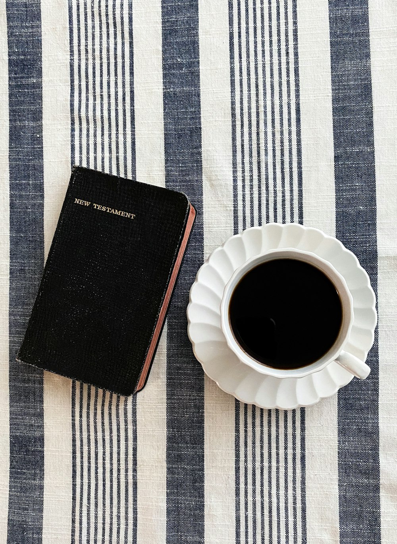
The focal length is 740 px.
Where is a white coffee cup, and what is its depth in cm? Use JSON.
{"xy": [340, 339], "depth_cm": 51.2}
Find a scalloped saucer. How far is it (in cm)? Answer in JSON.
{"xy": [214, 335], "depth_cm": 55.0}
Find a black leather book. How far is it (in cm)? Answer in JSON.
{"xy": [108, 281], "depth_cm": 56.5}
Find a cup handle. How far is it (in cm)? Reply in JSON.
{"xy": [353, 365], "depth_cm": 49.7}
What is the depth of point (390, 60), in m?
0.58
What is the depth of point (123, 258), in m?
0.56
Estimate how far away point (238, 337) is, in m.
0.53
